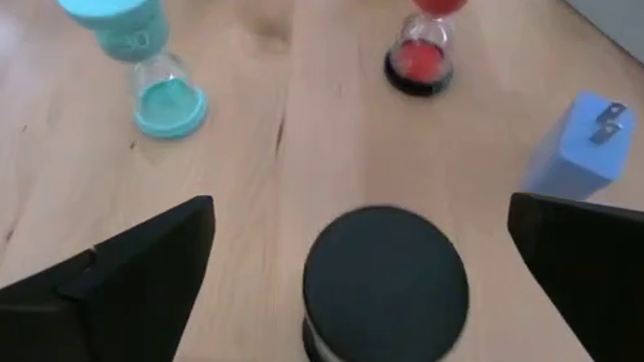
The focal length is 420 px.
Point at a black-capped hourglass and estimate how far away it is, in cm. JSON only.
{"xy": [386, 286], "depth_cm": 11.4}
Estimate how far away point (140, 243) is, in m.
0.078
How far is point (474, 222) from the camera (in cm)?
23.1
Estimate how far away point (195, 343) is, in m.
0.196
